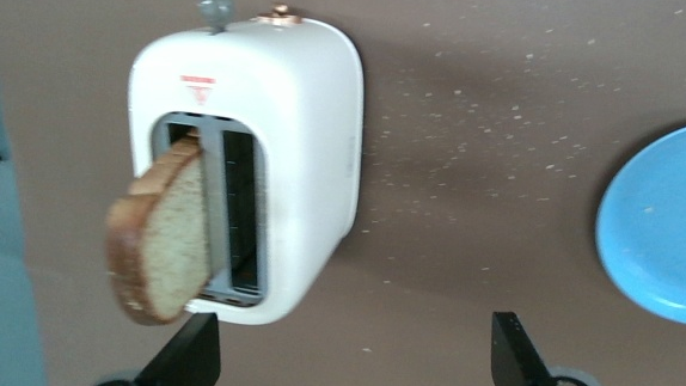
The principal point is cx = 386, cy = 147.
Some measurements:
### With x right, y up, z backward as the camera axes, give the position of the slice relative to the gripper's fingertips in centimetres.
(-12.8, -0.2, -11.5)

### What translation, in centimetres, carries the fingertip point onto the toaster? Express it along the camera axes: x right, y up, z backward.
(-6.4, 9.9, -12.4)

